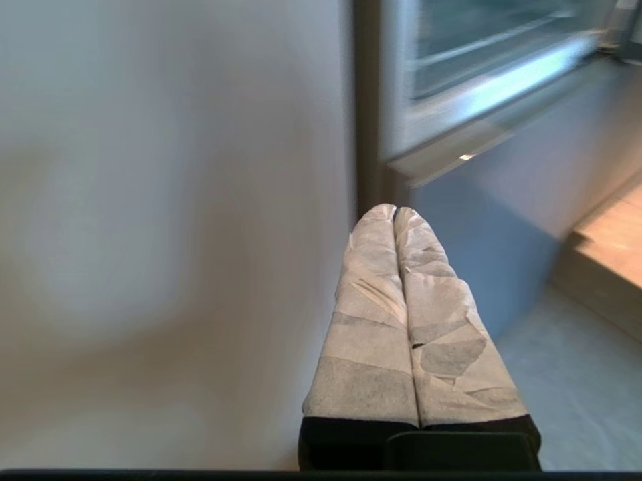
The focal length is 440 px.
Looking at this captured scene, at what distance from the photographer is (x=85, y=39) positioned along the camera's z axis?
312 mm

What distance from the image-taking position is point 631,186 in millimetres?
1625

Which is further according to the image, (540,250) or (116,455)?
(540,250)

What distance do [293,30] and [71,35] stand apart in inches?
7.05

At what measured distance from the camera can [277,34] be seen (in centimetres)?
39.3

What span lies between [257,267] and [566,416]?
989 mm

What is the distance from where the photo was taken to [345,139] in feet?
1.71

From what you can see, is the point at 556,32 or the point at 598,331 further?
the point at 598,331

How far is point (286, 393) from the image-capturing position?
775 millimetres

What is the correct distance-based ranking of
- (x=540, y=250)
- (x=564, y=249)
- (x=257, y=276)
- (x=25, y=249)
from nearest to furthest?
(x=25, y=249) < (x=257, y=276) < (x=540, y=250) < (x=564, y=249)

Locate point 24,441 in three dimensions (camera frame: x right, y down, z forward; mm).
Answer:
(-312, 214, 478)

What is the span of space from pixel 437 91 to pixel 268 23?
27.7cm

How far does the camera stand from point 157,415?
590 millimetres

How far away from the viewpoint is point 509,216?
76.7 centimetres

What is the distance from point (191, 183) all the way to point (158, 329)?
18.2 cm

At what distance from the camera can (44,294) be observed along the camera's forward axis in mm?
398

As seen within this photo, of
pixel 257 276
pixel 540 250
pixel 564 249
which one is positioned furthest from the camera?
pixel 564 249

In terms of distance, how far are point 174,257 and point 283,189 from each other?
14.0 centimetres

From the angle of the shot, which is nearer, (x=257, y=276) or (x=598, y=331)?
(x=257, y=276)

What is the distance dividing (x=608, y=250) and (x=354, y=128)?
4.363 ft

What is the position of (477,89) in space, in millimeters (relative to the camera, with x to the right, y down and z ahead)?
(224, -216, 608)

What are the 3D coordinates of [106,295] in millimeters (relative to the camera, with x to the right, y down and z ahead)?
(-207, 54, 437)

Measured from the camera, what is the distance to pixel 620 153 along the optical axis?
127.1 centimetres
